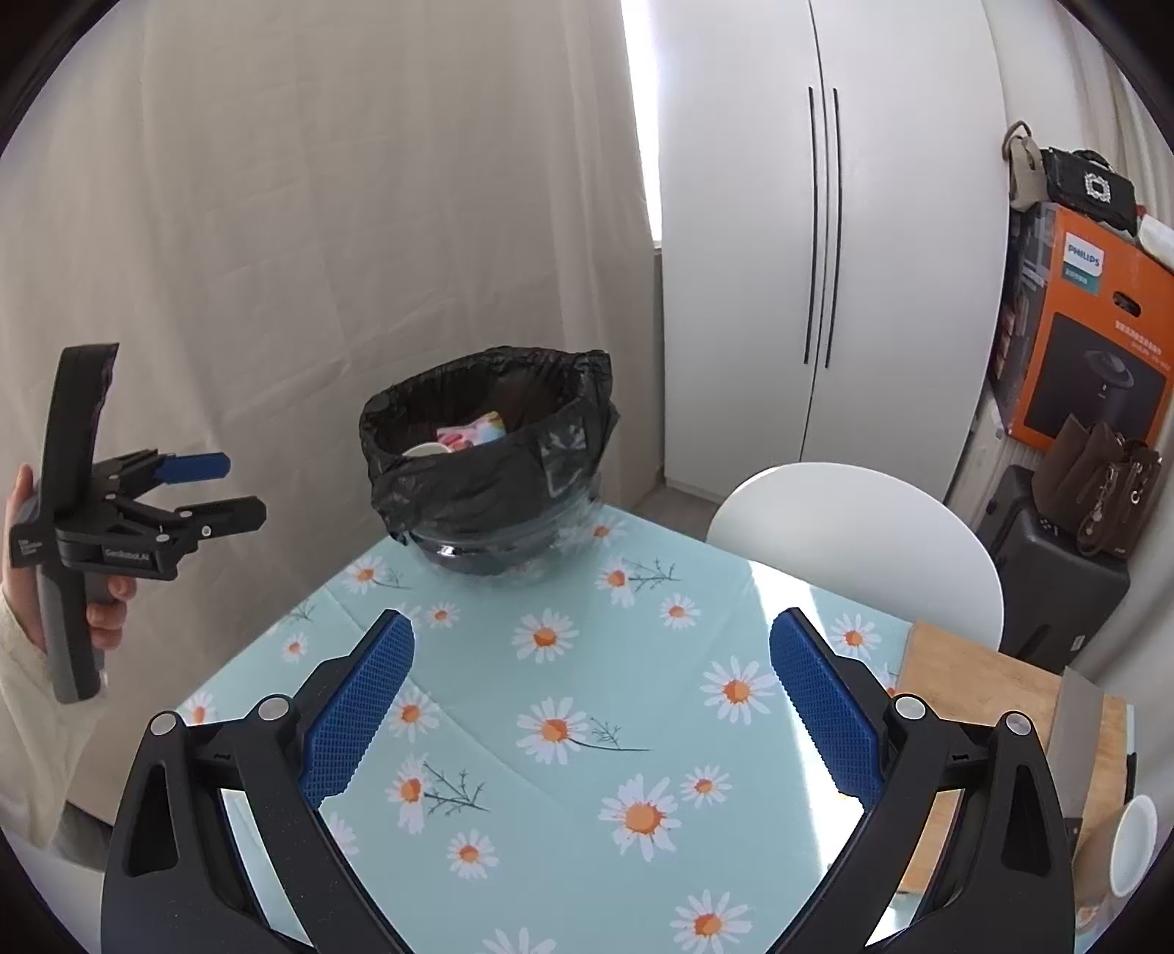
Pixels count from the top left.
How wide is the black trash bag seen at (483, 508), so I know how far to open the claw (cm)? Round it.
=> 22 cm.
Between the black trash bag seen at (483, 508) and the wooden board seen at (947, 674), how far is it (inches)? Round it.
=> 17 in.
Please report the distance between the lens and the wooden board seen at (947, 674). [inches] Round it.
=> 11 in.
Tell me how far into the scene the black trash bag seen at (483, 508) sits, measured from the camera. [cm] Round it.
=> 36 cm.
